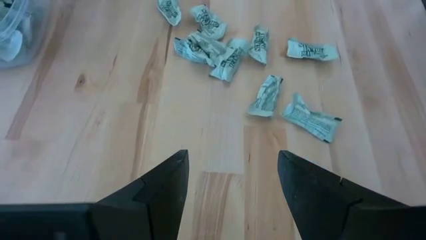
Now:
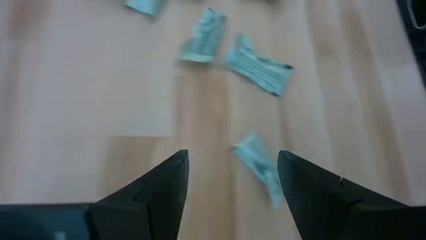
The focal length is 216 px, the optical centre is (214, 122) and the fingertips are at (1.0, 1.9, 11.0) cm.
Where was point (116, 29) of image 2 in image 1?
[203, 93]
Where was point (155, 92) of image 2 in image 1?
[231, 139]
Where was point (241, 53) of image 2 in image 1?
[296, 109]
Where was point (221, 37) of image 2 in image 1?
[279, 96]
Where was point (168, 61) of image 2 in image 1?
[239, 115]
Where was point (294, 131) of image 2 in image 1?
[344, 170]
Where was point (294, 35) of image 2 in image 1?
[342, 91]
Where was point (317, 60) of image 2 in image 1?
[365, 112]
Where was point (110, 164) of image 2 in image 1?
[198, 193]
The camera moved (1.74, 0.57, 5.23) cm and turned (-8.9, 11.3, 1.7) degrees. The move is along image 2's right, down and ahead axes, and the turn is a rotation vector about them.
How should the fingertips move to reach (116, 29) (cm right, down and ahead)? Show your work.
In image 1: (203, 93)
Lens distortion: small
Without the rotation = (203, 93) rotated by (8.9, -11.3, -1.7) degrees = (157, 57)
Parallax in x = 157 - 116 = 41 px
Pixels from centre = 157 - 214 = -57 px
Depth = (focal length * move right - pixels from centre * move ahead) / parallax = (216 * 1.74 - (-57) * 5.23) / 41 = (375.84 - (-298.11)) / 41 = 673.95 / 41 = 16.4 cm
Right of the camera ≈ -7.6 cm
Down from the camera ≈ -7.1 cm
Offset = (right, down, depth) - fingertips = (-7.6, -7.1, 16.4) - (1.0, 1.9, 11.0) = (-8.6, -9.0, 5.4) cm
Between the fingers? no
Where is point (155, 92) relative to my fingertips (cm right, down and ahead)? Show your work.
In image 1: (231, 139)
Lens distortion: small
Without the rotation = (231, 139) rotated by (8.9, -11.3, -1.7) degrees = (188, 105)
Parallax in x = 188 - 155 = 33 px
Pixels from centre = 188 - 214 = -26 px
Depth = (focal length * move right - pixels from centre * move ahead) / parallax = (216 * 1.74 - (-26) * 5.23) / 33 = (375.84 - (-135.98)) / 33 = 511.82 / 33 = 15.5 cm
Right of the camera = (x - centre x) * depth / focal length = (155 - 214) * 15.5 / 216 = -4.2 cm
Down from the camera = (y - centre y) * depth / focal length = (92 - 122) * 15.5 / 216 = -2.2 cm
Offset = (right, down, depth) - fingertips = (-4.2, -2.2, 15.5) - (1.0, 1.9, 11.0) = (-5.2, -4.1, 4.5) cm
Between the fingers? no
